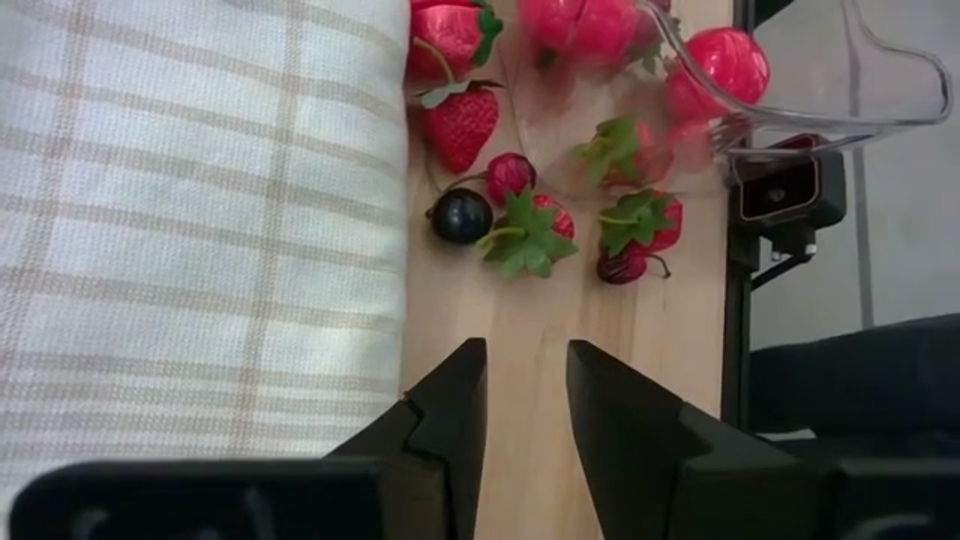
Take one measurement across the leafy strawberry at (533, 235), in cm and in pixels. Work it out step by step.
True span ≈ 3.8 cm
Opposite edges: (509, 276), (554, 201)
Span in pixels = sqrt((554 - 509)^2 + (276 - 201)^2) = 87 px
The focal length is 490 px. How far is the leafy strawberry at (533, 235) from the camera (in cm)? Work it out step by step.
Distance = focal length * true span / span in pixels = 490 * 3.8 / 87 = 21.4 cm
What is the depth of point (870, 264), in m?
1.904
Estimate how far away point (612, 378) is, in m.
0.083
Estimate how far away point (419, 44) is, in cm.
19.7
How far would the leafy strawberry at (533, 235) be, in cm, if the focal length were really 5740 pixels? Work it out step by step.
Distance = focal length * true span / span in pixels = 5740 * 3.8 / 87 = 250.7 cm
